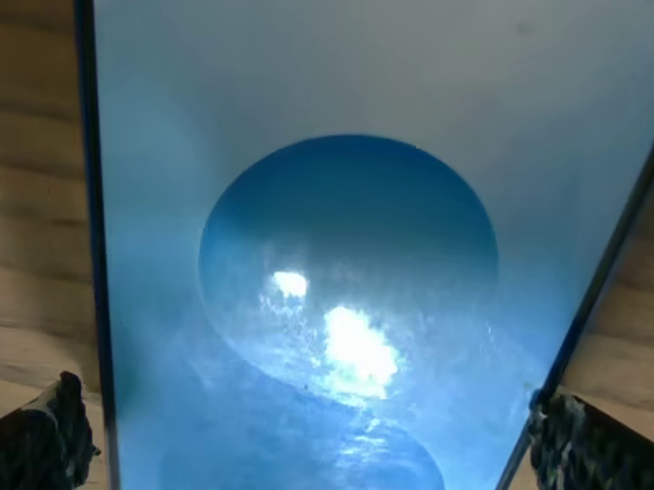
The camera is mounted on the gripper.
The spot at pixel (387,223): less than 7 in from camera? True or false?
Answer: True
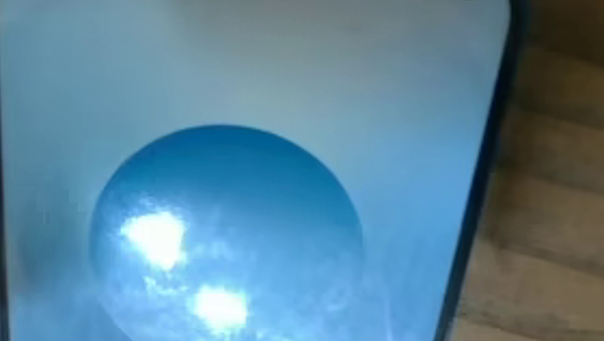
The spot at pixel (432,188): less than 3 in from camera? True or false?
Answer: False
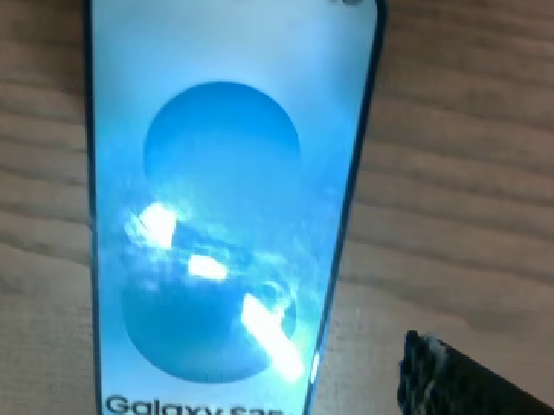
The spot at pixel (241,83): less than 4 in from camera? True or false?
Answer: False
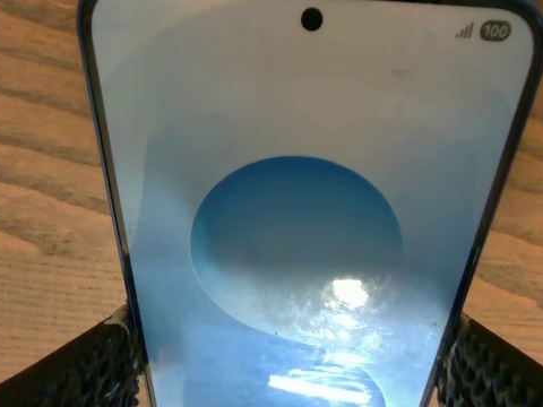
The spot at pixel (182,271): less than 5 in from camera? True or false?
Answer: True
